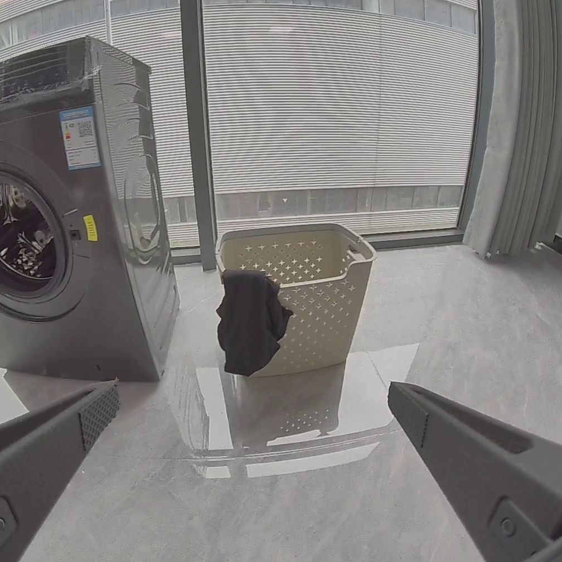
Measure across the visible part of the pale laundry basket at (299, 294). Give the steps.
Physical size: about 41.5 cm
Endpoints: (293, 225), (306, 370)
Size in the image = sqrt((306 - 293)^2 + (370 - 225)^2) = 146 px
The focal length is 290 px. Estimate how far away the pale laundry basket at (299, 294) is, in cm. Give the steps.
Depth = focal length * physical size / size in the image = 290 * 41.5 / 146 = 82.4 cm
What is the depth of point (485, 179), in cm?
116.1
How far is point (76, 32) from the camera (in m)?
0.963
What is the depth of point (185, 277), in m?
1.260
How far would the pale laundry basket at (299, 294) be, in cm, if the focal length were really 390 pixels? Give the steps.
Depth = focal length * physical size / size in the image = 390 * 41.5 / 146 = 110.9 cm
